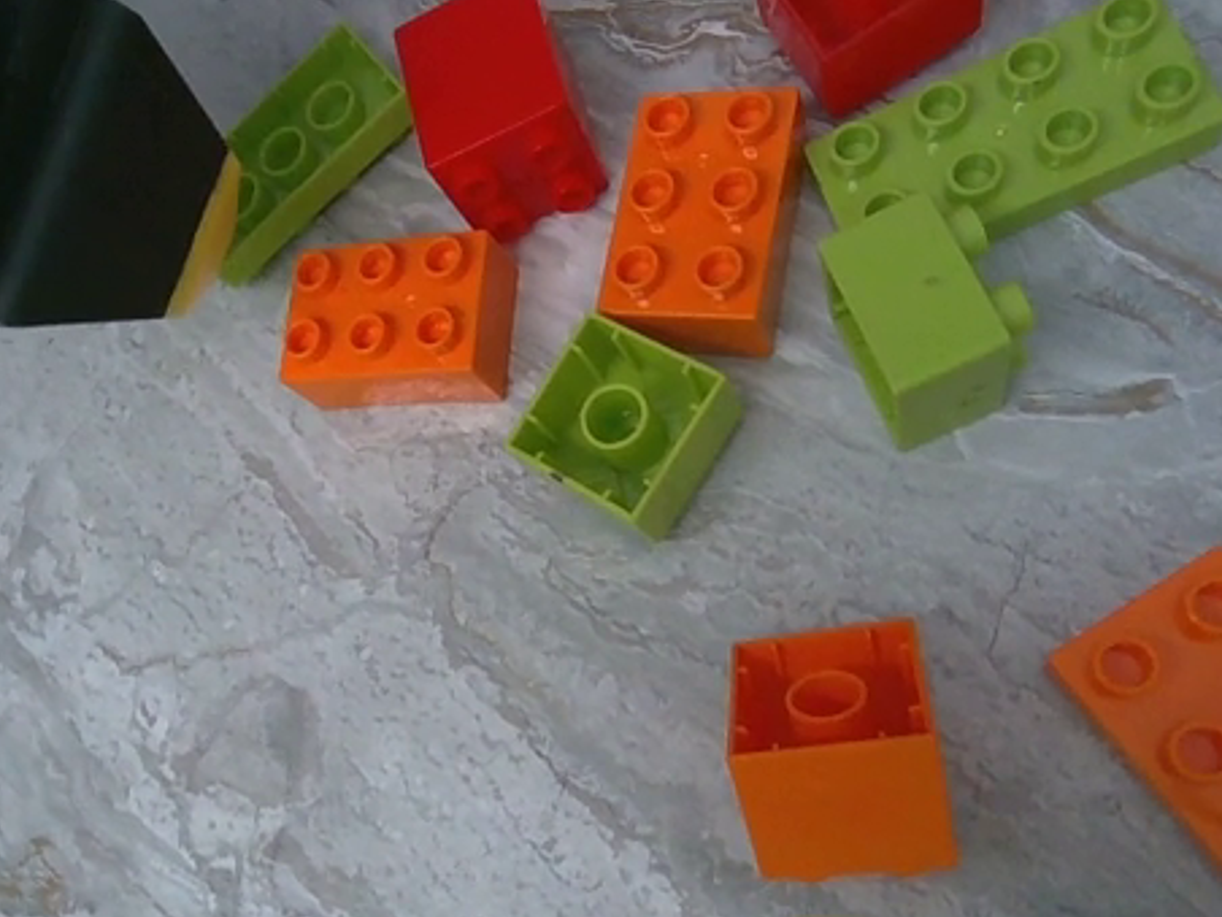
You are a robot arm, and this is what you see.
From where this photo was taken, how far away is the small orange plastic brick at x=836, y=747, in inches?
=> About 6.4 in.
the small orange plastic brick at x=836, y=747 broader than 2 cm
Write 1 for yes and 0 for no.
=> 1
